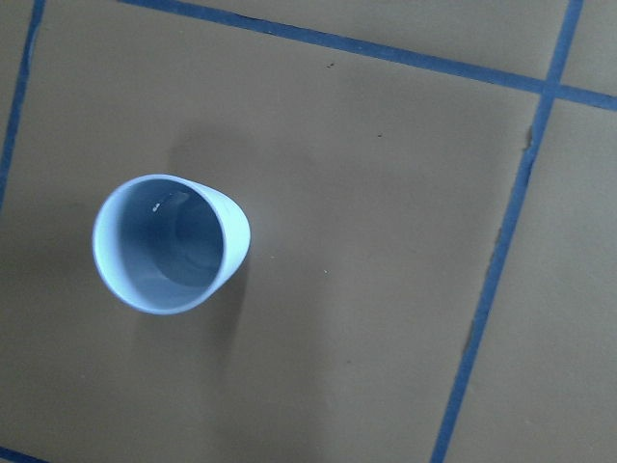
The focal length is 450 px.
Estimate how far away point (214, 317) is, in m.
0.355
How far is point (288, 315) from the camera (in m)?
0.349
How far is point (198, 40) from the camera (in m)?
0.343
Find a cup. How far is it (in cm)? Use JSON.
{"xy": [172, 238], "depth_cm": 33.6}
